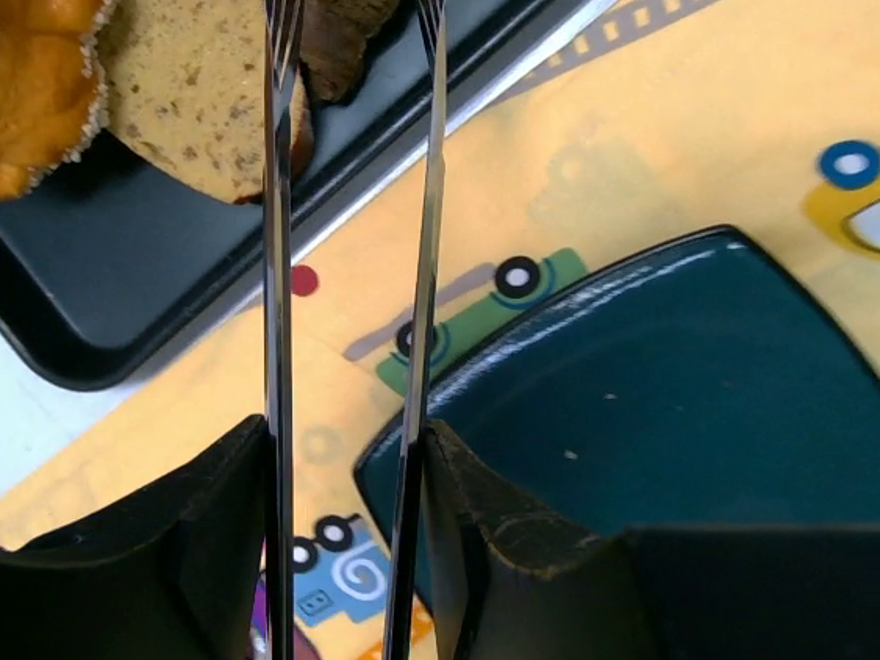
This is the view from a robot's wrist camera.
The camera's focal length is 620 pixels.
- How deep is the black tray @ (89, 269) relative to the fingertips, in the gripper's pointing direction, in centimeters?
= 12.8
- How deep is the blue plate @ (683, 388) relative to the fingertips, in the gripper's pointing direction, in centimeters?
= 5.5
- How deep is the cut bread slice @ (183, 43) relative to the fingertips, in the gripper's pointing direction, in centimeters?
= 15.6
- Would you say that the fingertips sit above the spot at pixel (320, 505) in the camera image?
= Yes.
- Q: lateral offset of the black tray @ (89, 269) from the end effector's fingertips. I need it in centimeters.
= left by 12.3
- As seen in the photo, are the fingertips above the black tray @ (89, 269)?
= No.
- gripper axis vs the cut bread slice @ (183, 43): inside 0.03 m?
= No.
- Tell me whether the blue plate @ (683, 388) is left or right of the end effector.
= right
